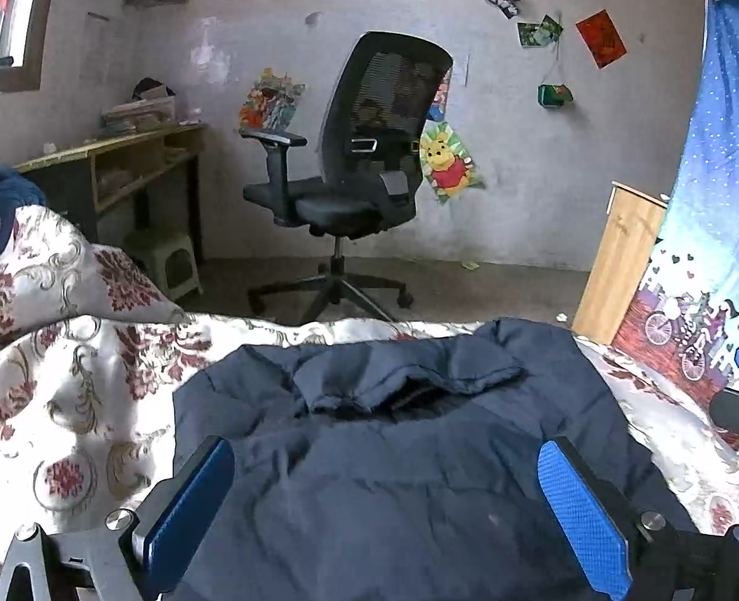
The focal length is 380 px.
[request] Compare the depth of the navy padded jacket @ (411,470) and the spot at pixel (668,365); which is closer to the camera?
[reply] Depth-wise, of the navy padded jacket @ (411,470) and the spot at pixel (668,365), the nearer is the navy padded jacket @ (411,470).
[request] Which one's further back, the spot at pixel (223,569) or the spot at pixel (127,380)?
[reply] Checking the spot at pixel (223,569) against the spot at pixel (127,380), the farther from the camera turns out to be the spot at pixel (127,380).
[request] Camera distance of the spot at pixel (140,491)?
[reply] Looking through the camera, the spot at pixel (140,491) is about 280 millimeters away.
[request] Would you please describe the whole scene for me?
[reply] A dark padded garment lies spread out on a bed with a white and red floral cover, seen between two blue-padded gripper fingers. Beyond the bed are a black office chair, a wooden desk and a small plastic stool against a plain wall with colourful decorations. A blue patterned curtain hangs on the right beside a wooden piece of furniture.
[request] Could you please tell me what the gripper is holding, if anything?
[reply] It isn't holding anything.
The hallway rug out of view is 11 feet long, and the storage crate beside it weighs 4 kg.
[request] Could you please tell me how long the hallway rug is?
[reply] The hallway rug is 11 feet long.
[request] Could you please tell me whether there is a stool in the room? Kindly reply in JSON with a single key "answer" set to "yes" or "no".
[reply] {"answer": "yes"}
